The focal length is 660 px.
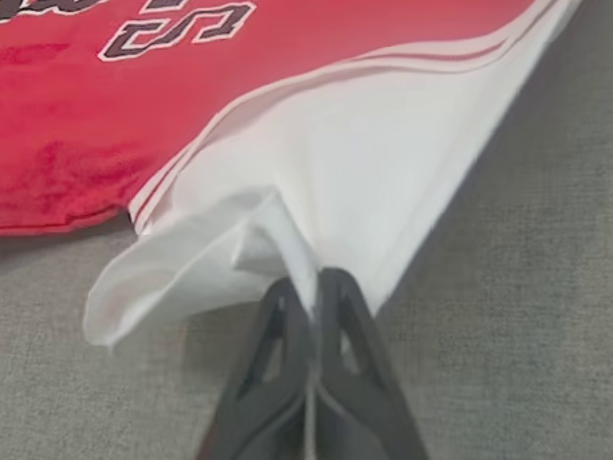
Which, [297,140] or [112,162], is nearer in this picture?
[297,140]

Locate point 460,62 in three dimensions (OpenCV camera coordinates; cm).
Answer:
(4.0, -4.4, 17.3)

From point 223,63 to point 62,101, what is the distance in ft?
0.24

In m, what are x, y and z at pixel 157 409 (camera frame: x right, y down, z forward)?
(-0.047, 0.056, 0.207)

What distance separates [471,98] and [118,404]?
145 mm

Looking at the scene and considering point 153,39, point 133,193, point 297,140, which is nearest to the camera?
point 297,140

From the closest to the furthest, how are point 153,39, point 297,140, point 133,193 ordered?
1. point 297,140
2. point 133,193
3. point 153,39

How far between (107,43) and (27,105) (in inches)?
1.67

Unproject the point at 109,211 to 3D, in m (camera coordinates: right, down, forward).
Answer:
(-0.073, -0.007, 0.243)

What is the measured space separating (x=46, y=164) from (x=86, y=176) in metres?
0.02

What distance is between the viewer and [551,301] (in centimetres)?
16.6

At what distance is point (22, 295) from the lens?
0.26 metres

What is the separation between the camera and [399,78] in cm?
17.3

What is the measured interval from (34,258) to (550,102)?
0.20m

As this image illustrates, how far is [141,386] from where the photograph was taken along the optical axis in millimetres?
213

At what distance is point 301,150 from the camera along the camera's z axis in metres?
0.16

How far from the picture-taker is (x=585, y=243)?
168mm

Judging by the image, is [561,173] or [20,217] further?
[20,217]

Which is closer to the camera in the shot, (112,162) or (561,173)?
(561,173)

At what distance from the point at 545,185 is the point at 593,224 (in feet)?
0.06

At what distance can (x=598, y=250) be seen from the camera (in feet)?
0.55

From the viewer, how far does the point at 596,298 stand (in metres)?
0.16

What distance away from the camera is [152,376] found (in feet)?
0.70
